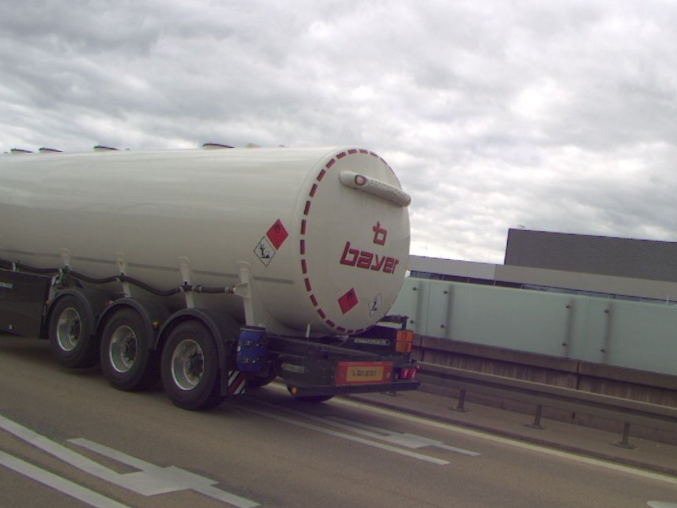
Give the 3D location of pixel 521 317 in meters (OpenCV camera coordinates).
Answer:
(3.12, 1.03, 11.01)

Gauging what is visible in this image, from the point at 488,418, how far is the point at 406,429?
73.0 inches

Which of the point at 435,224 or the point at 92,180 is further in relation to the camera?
the point at 92,180

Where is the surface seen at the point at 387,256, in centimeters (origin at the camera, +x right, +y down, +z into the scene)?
(57, 3, 762)

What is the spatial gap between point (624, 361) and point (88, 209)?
8226 mm

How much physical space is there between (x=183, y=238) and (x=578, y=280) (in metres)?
58.2

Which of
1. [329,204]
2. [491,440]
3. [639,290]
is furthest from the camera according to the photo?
[639,290]

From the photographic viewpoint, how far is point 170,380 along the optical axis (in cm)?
848

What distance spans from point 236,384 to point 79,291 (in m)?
3.67

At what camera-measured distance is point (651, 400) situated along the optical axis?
9449mm

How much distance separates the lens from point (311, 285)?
7536 mm

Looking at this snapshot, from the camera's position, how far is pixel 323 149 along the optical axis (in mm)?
8208

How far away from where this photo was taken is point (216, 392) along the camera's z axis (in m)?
8.11

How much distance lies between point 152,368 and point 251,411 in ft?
5.88

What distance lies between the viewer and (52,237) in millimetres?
10614

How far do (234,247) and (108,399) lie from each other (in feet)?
7.88

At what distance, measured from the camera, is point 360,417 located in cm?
913

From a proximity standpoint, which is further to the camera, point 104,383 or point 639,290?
point 639,290

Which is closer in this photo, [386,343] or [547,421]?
[386,343]

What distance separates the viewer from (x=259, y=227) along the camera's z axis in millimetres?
7955

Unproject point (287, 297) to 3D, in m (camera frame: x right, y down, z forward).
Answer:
(-0.57, 0.49, 7.89)

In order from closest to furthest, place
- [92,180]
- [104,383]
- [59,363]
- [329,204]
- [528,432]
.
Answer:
[329,204] → [528,432] → [104,383] → [92,180] → [59,363]

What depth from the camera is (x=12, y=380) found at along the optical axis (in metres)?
9.02
